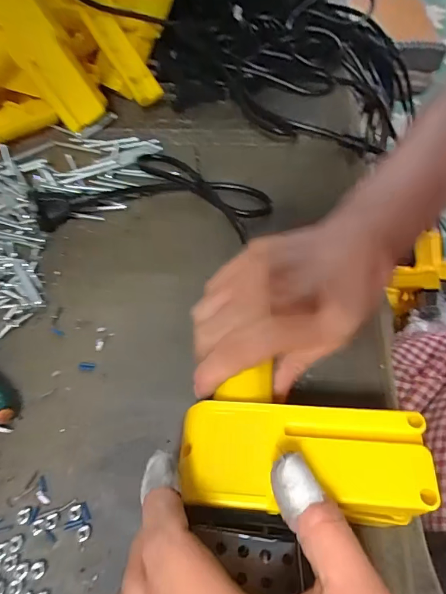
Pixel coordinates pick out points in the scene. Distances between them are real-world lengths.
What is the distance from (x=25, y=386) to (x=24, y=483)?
62 mm

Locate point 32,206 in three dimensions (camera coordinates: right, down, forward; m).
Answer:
(-0.152, -0.070, 0.306)

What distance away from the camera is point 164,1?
431mm

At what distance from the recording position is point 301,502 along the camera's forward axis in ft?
0.433

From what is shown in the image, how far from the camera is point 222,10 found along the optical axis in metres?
0.476

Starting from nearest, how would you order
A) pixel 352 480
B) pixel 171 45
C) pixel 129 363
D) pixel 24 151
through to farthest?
pixel 352 480 → pixel 129 363 → pixel 24 151 → pixel 171 45

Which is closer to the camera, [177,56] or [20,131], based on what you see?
[20,131]

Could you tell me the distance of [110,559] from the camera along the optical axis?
0.176 metres

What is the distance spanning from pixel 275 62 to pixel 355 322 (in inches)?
15.04

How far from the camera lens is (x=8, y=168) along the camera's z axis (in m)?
0.364

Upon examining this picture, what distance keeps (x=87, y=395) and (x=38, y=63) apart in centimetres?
30.7

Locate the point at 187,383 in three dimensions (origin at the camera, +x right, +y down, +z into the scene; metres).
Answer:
(-0.023, 0.057, 0.236)

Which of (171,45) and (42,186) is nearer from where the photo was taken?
(42,186)

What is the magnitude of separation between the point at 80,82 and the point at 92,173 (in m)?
0.087

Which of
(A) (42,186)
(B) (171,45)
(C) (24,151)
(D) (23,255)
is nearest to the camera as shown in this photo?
(D) (23,255)

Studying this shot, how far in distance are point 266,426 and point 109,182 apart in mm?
277

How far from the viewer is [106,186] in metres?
0.353

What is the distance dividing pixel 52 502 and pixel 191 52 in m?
0.473

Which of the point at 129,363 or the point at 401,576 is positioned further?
the point at 129,363

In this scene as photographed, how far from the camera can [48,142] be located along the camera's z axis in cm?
39.6

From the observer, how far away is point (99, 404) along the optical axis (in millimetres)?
229

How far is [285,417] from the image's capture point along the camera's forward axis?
0.561 ft

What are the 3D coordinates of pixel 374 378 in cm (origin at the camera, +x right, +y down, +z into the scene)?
(9.9, 5.5, 24.0)
